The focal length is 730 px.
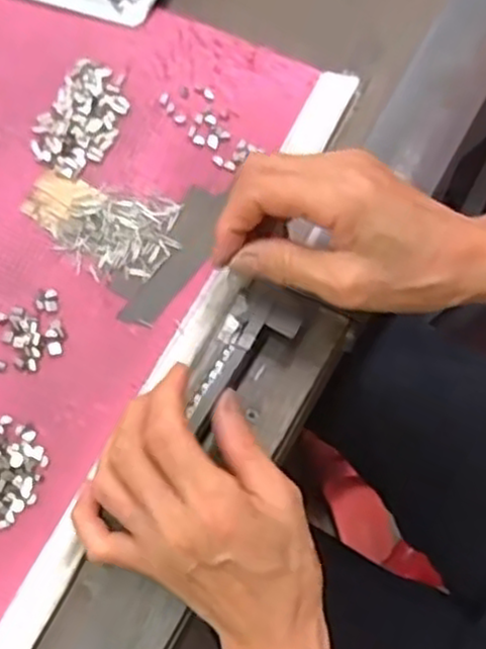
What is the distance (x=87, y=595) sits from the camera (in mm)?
356

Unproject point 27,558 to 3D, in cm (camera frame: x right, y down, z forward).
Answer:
(-11.1, 12.0, 35.9)

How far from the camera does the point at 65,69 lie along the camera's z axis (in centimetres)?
46.9

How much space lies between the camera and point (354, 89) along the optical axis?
45.9 centimetres

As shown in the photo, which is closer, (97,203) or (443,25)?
(97,203)

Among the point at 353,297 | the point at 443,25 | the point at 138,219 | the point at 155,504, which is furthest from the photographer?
the point at 443,25

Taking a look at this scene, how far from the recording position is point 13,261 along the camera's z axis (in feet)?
1.387

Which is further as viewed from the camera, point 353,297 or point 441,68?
point 441,68

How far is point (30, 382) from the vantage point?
39.4 centimetres

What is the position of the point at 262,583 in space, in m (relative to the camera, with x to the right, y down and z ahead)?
(0.009, 0.115, 0.314)

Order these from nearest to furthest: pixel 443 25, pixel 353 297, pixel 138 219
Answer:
pixel 353 297 < pixel 138 219 < pixel 443 25

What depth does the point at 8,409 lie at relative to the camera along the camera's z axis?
15.26 inches

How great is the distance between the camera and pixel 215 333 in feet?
1.260

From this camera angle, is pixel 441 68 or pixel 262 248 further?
pixel 441 68

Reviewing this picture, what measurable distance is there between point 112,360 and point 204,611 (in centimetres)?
14.5

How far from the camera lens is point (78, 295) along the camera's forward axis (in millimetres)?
414

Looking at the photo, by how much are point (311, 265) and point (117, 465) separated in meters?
0.131

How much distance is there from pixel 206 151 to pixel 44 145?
0.312 feet

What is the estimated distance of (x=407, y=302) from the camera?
1.173 feet

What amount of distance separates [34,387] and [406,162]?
0.249 meters

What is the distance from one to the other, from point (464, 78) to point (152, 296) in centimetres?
22.4

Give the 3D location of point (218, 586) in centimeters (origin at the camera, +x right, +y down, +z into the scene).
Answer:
(-1.1, 11.8, 31.6)

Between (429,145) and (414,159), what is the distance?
12 mm
